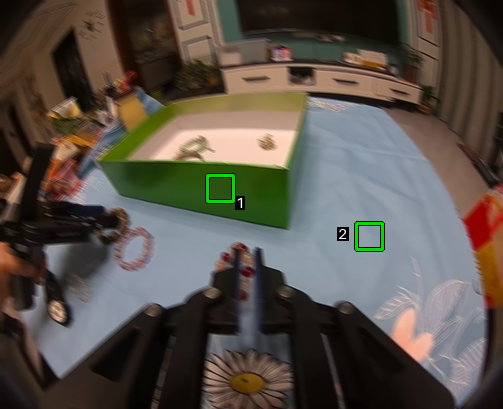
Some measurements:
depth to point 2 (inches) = 6.4
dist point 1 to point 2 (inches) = 6.0
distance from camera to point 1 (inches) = 6.7
